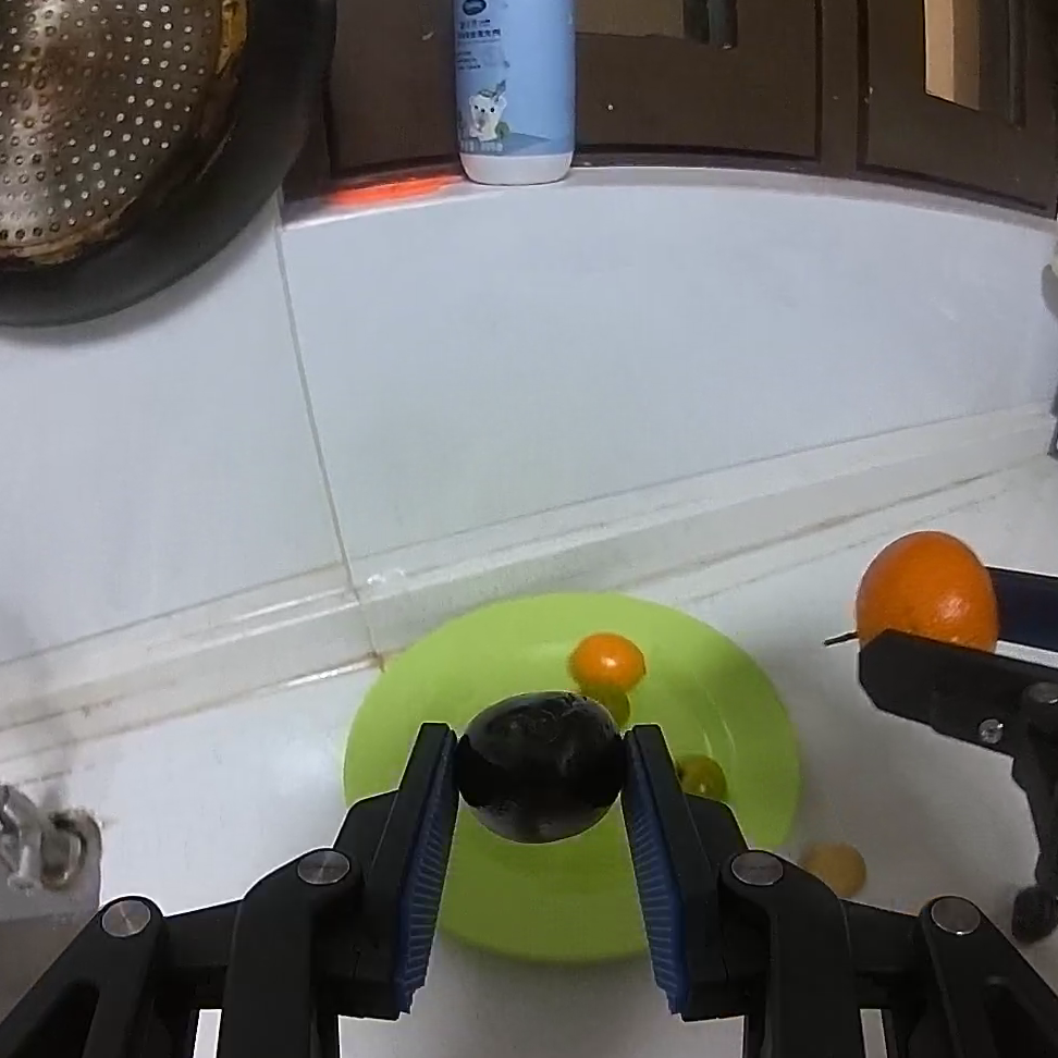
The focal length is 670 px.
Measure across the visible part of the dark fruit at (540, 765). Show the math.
Actual span ≈ 2.6 cm
Edge pixels: (540, 693), (540, 843)
Span in the image = 843 − 693 = 150 px
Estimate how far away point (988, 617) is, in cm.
12.2
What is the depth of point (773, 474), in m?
0.439
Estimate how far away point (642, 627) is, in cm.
37.4
